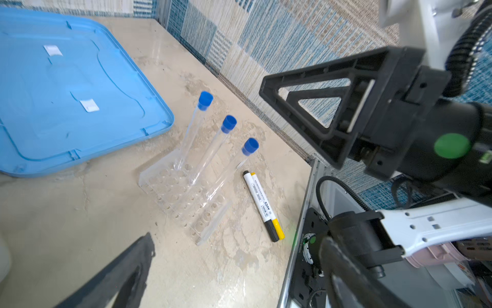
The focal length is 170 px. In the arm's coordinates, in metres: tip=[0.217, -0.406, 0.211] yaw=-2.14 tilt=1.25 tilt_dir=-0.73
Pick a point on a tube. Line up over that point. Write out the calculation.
Tube: at (229, 122)
Spot straight below the gripper: (166, 290)
Offset right in the picture ≈ 0.009 m
Offset up in the picture ≈ 0.139 m
Picture right, in the arm's axes = (cos(yaw), sin(yaw)) = (cos(-2.14), sin(-2.14)) = (-0.539, -0.842)
Picture up, in the arm's axes = (-sin(yaw), cos(yaw)) = (0.842, -0.539)
Move = offset right · picture right + offset up · picture up = 0.009 · (-0.539, -0.842) + 0.139 · (0.842, -0.539) = (0.112, -0.082) m
New position = tip + move = (0.217, -0.406) + (0.112, -0.082) = (0.329, -0.488) m
Length of the move = √(0.112² + (-0.082)²) = 0.139 m
Lined up before the move (within 0.02 m)? 0.139 ≥ 0.02, so no
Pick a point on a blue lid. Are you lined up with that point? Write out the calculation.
Blue lid: at (82, 105)
Spot straight below the gripper: (166, 290)
Offset right in the picture ≈ -0.202 m
Offset up in the picture ≈ 0.229 m
Picture right, in the arm's axes = (cos(yaw), sin(yaw)) = (cos(-2.14), sin(-2.14)) = (-0.539, -0.842)
Picture up, in the arm's axes = (-sin(yaw), cos(yaw)) = (0.842, -0.539)
Move = offset right · picture right + offset up · picture up = -0.202 · (-0.539, -0.842) + 0.229 · (0.842, -0.539) = (0.302, 0.047) m
New position = tip + move = (0.217, -0.406) + (0.302, 0.047) = (0.519, -0.359) m
Length of the move = √(0.302² + 0.047²) = 0.306 m
Lined up (within 0.02 m)? 0.306 ≥ 0.02, so no
